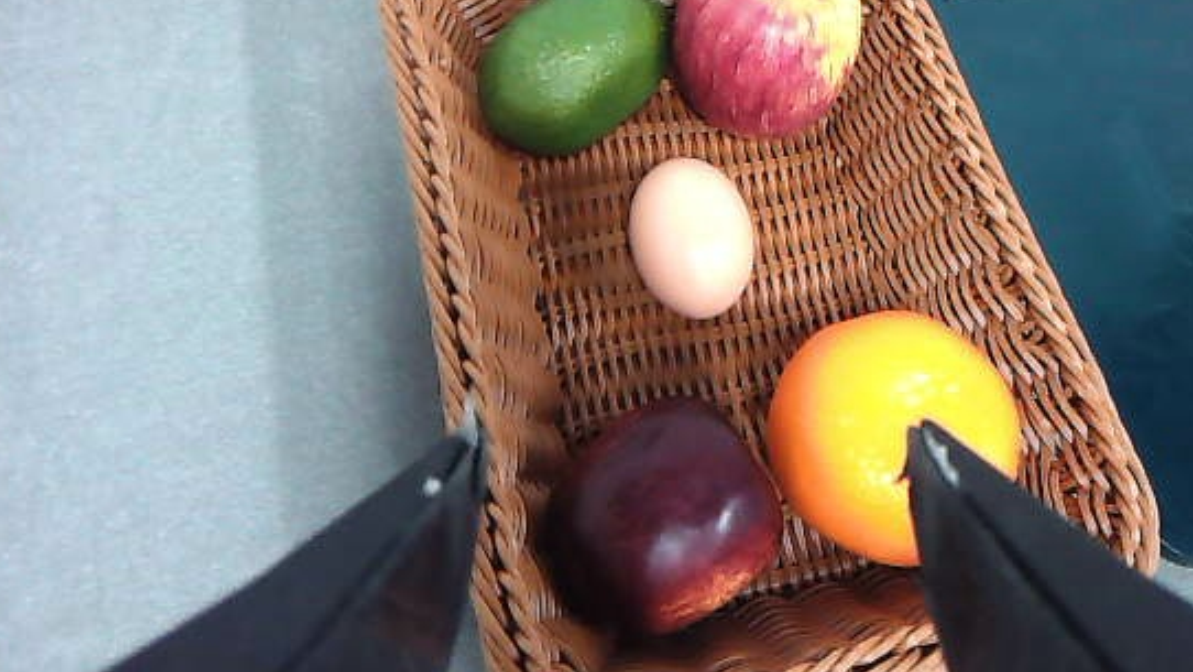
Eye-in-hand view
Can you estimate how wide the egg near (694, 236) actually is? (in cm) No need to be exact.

4 centimeters.

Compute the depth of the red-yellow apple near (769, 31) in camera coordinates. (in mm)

349 millimeters.

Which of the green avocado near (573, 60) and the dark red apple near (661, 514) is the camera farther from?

The green avocado.

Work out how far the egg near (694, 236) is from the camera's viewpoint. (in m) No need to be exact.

0.34 meters.

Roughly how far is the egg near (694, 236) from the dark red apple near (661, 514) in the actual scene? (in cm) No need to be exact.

10 centimeters.

